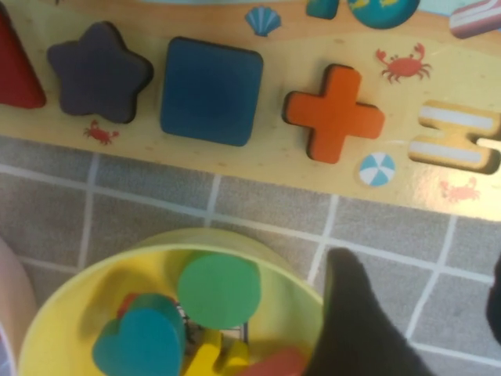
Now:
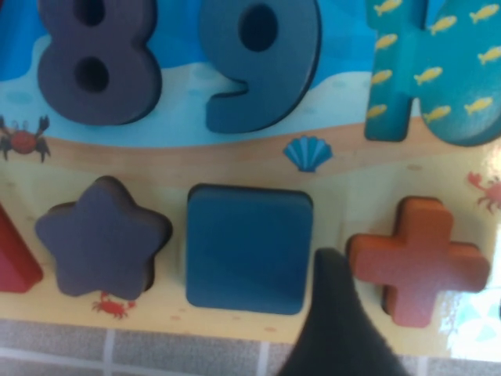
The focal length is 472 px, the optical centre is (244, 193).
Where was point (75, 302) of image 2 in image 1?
[69, 128]
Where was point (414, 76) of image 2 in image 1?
out of view
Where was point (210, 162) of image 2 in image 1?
[188, 20]
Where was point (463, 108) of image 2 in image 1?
[378, 2]
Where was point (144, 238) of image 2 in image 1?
[132, 73]
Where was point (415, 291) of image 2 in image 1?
[330, 135]
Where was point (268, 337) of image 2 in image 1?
[220, 170]
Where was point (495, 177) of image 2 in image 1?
[395, 55]
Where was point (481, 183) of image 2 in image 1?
[385, 59]
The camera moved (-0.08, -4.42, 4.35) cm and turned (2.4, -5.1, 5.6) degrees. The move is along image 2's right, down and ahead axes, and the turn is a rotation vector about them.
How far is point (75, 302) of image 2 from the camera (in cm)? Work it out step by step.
Match in image 1: (69, 128)
Lens distortion: small
Without the rotation = (69, 128) rotated by (-2.4, 5.1, -5.6) degrees = (112, 164)
Parallax in y = 164 - 302 = -138 px
Pixels from centre = 164 - 193 = -29 px
Depth = (focal length * move down - pixels from centre * move ahead) / parallax = (472 * (-4.42) - (-29) * 4.35) / (-138) = (-2086.24 - (-126.15)) / (-138) = -1960.09 / (-138) = 14.2 cm
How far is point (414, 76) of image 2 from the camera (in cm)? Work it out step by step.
Match in image 1: out of view, so can't triangulate
Estimated depth ~ 11.9 cm
